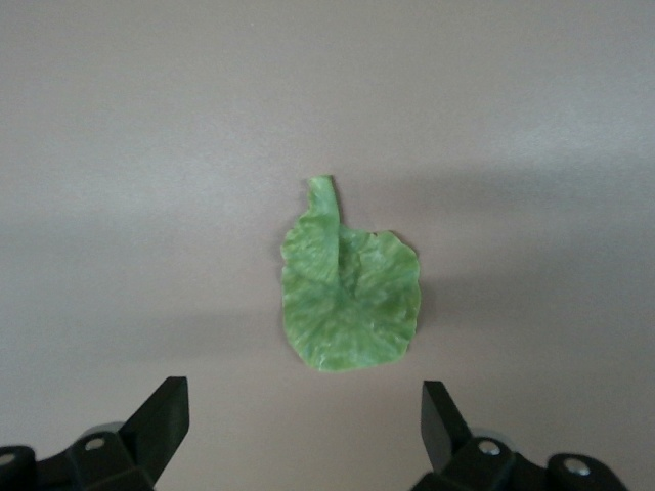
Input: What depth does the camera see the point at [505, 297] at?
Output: approx. 29.8 centimeters
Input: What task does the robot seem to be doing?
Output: Probably picking up a green leaf
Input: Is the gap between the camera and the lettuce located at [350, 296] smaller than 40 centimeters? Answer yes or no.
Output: yes
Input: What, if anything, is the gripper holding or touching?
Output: The gripper's jaws are open and holding nothing.
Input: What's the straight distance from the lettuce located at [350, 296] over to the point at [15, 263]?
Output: approx. 26.6 centimeters
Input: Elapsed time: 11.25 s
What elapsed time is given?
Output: 11.25 s
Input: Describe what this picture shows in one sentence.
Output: A single green leaf, resembling lettuce, lies on a plain greyish surface, with two black gripper fingers at the bottom corners of the view.
